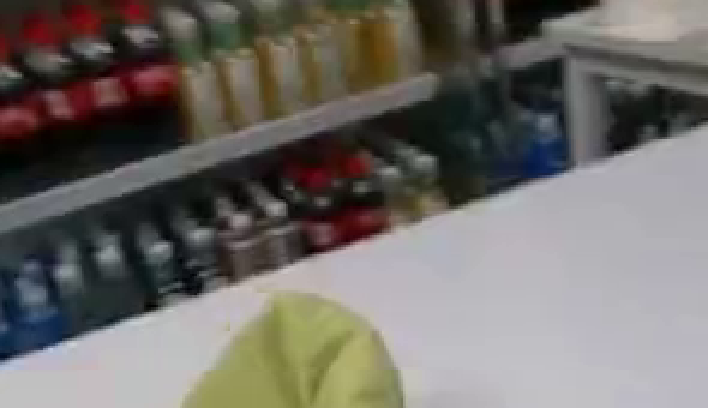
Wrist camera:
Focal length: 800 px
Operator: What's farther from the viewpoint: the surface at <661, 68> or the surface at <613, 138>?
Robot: The surface at <613, 138> is the farther one.
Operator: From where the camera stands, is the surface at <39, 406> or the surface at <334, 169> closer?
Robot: The closer one is the surface at <39, 406>.
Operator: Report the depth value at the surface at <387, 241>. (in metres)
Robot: That's 0.64m.
